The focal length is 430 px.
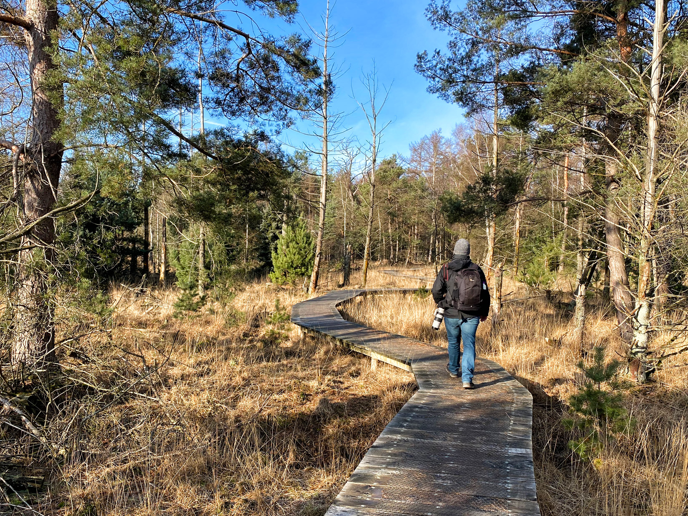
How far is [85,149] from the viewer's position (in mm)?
4161

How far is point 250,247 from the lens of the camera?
1885cm

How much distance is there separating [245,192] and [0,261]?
365 cm

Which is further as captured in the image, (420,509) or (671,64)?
(671,64)

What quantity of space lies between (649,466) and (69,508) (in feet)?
18.0

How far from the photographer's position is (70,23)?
434 centimetres

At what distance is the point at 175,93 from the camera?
638cm

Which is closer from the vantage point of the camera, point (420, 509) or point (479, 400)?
point (420, 509)

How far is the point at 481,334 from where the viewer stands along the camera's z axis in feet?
32.1

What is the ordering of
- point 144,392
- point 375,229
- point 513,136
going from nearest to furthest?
point 144,392, point 513,136, point 375,229

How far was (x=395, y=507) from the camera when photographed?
8.99 ft

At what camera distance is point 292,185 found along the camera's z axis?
29.3ft

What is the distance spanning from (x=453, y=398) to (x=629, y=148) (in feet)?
18.8

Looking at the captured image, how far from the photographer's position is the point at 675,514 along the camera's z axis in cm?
336

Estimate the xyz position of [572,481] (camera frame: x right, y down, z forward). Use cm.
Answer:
(217, 212, 405)

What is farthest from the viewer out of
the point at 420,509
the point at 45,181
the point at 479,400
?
the point at 479,400

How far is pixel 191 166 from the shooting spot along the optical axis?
588 centimetres

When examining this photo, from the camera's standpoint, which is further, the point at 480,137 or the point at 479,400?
the point at 480,137

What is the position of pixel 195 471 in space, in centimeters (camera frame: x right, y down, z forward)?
(-159, 228, 442)

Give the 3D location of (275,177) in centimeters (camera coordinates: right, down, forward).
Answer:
(-110, -127, 689)

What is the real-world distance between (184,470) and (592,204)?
897cm

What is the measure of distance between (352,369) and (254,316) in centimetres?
422

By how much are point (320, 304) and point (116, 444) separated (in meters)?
8.52
